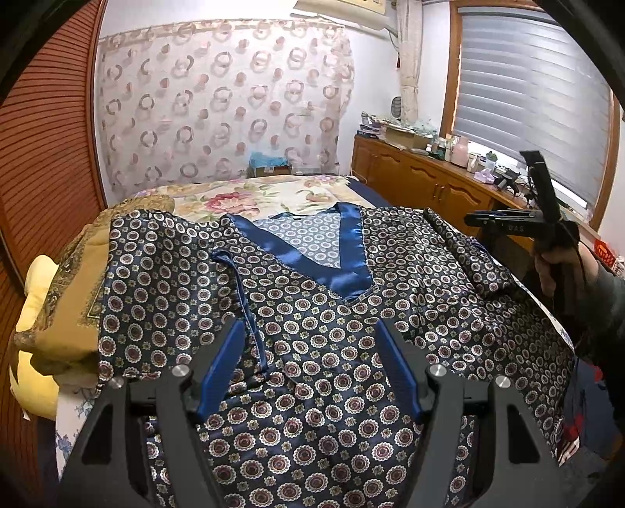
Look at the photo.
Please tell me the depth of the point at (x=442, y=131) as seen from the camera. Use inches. That's 64.7 inches.
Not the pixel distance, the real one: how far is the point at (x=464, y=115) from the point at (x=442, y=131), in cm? About 27.0 centimeters.
